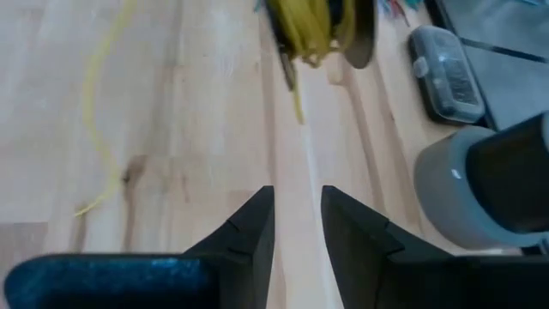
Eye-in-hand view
Q1. Robot, how far forward along the gripper's pointing direction is the black round spool at pixel x=508, y=158 from your fingertips?
A) 1.7 inches
B) 5.4 inches
C) 2.5 inches
D) 3.7 inches
A1. B

Q2. Find how much the yellow coil at pixel x=304, y=14 is above or below the end effector axis, per the wrist camera.
A) 2.6 inches up
B) 2.6 inches down
A2. A

Q3. What direction, left or right, puts the gripper in line with the black round spool at pixel x=508, y=158?
A) left
B) right
A3. B

